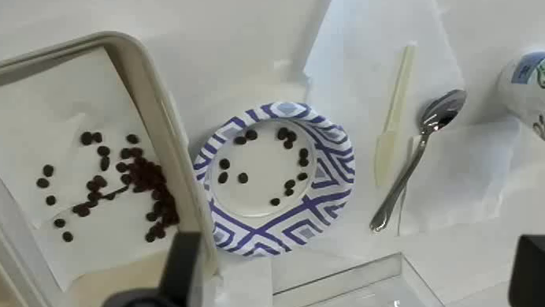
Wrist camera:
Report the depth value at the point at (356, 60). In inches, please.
Approx. 19.9 in.
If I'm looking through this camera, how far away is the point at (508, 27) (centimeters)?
Approx. 54.0 cm.
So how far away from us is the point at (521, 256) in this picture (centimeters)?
Approx. 15.6 cm.
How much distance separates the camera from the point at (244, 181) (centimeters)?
Approx. 52.9 cm.
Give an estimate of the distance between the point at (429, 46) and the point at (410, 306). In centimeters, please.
Approx. 26.7 cm.
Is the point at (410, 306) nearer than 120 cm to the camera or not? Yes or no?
Yes.
